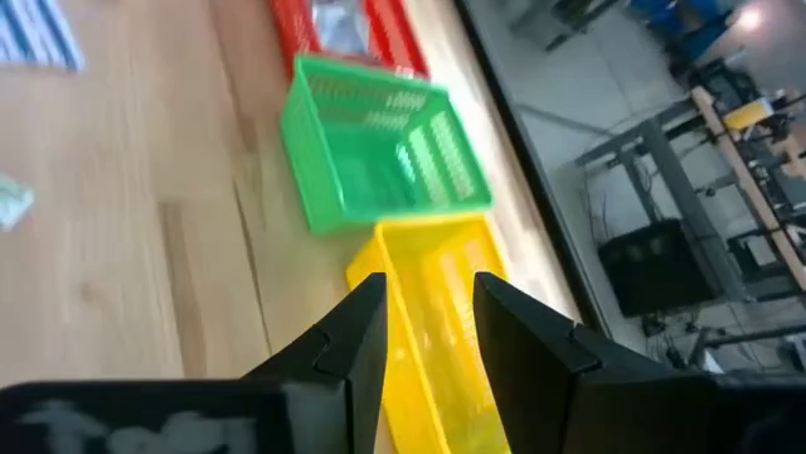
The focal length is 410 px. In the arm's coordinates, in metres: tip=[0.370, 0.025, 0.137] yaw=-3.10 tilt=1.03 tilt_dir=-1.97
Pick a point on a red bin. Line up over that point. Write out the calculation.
Red bin: at (396, 52)
Spot straight below the gripper: (255, 376)
Gap right in the picture: about 0.064 m
Gap up in the picture: about 0.277 m
Picture right, in the arm's axes = (cos(yaw), sin(yaw)) = (cos(-3.10), sin(-3.10)) = (-0.999, -0.042)
Picture up, in the arm's axes = (-sin(yaw), cos(yaw)) = (0.042, -0.999)
Move = gap right * picture right + gap up * picture up = 0.064 * (-0.999, -0.042) + 0.277 * (0.042, -0.999) = (-0.052, -0.279) m
Target = tip + move = (0.370, 0.025) + (-0.052, -0.279) = (0.318, -0.254) m
Distance to move = sqrt((-0.052)^2 + (-0.279)^2) = 0.284 m
Already lined up (within 0.02 m)? 0.284 >= 0.02, so no
